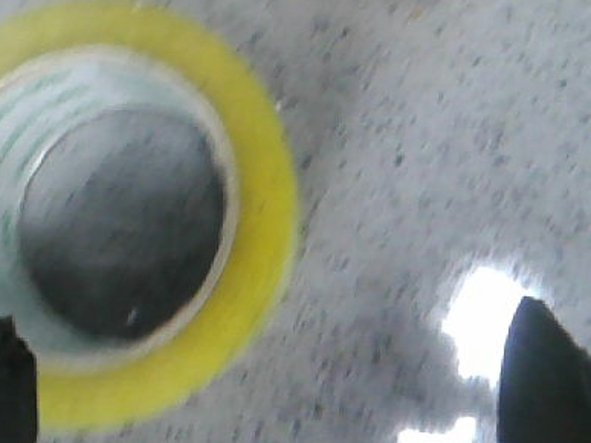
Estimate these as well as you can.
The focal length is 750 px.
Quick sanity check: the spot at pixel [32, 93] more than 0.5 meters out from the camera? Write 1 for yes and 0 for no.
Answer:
0
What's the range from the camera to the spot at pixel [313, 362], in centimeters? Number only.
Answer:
23.5
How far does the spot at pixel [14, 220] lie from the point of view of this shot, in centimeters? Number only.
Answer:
24.5
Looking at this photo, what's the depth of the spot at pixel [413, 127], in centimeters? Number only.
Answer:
24.1
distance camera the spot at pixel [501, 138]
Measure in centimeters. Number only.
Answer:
23.8
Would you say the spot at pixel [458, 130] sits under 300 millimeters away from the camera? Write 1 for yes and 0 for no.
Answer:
1
